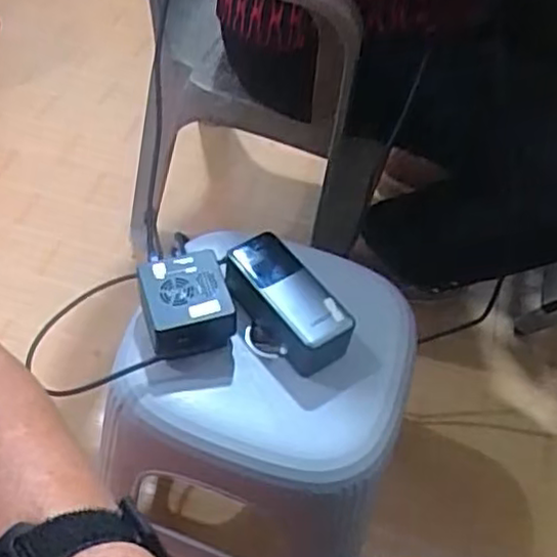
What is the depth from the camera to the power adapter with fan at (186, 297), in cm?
65.6
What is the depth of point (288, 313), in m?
0.648
